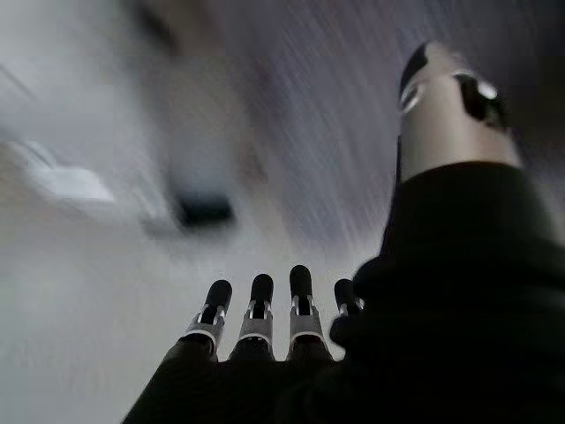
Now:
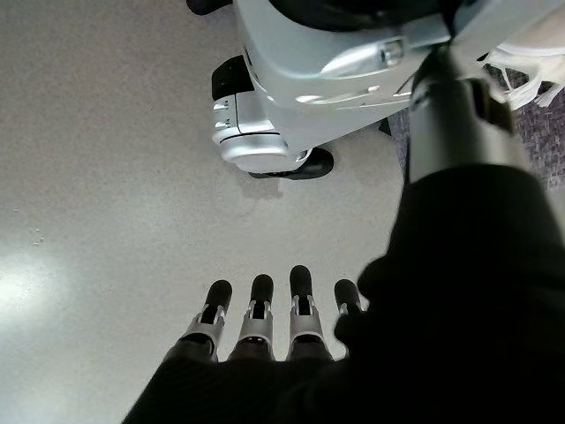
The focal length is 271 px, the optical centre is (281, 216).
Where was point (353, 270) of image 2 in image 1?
hidden
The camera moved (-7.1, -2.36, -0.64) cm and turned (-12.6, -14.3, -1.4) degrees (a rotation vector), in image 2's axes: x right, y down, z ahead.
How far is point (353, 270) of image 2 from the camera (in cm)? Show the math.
Match in image 1: hidden, so can't triangulate
Estimated depth: about 67.4 cm
